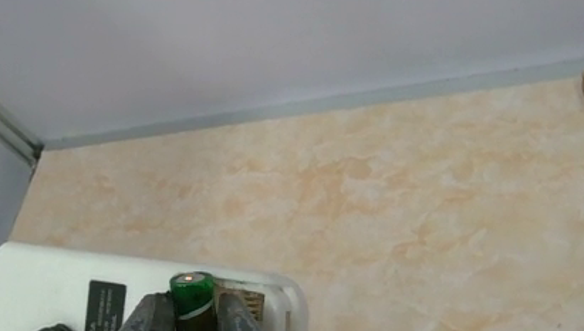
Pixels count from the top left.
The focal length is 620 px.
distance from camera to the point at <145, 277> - 15.8 cm
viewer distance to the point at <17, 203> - 86.2 cm
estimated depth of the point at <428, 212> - 57.8 cm
